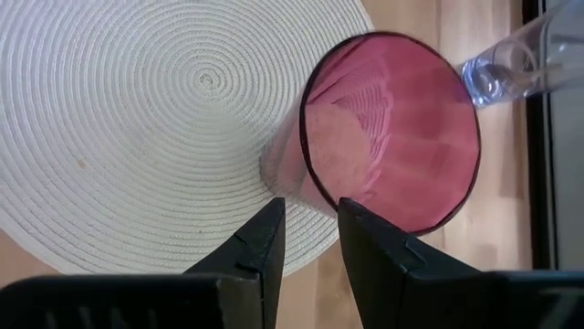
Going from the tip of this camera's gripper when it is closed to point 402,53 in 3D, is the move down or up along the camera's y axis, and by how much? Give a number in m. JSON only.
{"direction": "up", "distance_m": 0.072}

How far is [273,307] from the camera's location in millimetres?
76

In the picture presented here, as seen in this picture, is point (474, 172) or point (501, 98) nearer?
point (474, 172)

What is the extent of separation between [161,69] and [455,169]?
0.778 ft

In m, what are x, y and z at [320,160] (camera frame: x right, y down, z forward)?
(0.027, -0.005, 0.280)

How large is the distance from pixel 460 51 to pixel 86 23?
15.41 inches

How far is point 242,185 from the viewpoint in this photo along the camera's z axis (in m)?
0.263

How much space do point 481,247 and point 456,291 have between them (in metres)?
0.350

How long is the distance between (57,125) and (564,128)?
0.542 metres

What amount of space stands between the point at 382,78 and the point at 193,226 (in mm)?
185

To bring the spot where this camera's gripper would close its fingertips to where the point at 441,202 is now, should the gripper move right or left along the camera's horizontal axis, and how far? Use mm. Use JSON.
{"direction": "right", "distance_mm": 59}

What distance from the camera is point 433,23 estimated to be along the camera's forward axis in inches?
13.84

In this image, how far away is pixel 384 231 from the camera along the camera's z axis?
0.078 metres

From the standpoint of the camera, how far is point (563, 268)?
345 millimetres

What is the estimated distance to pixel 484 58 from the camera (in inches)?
12.87

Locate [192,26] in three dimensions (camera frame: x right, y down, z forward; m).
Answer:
(-0.089, -0.125, 0.268)

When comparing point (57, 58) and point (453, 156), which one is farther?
point (57, 58)

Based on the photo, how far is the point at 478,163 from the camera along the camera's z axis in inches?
5.38

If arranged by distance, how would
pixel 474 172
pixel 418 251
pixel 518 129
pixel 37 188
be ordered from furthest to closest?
1. pixel 518 129
2. pixel 37 188
3. pixel 474 172
4. pixel 418 251

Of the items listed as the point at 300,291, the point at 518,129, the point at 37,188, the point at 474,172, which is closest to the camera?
the point at 474,172

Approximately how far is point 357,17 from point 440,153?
0.225 m

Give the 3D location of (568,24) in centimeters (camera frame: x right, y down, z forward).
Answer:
(23.3, -11.9, 25.0)

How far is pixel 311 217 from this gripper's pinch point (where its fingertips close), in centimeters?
17.1

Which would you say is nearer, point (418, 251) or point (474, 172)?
point (418, 251)

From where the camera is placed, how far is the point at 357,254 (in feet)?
0.286

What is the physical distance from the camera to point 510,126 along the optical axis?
14.44 inches

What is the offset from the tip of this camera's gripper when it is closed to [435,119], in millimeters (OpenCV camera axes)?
(65, -43, 47)
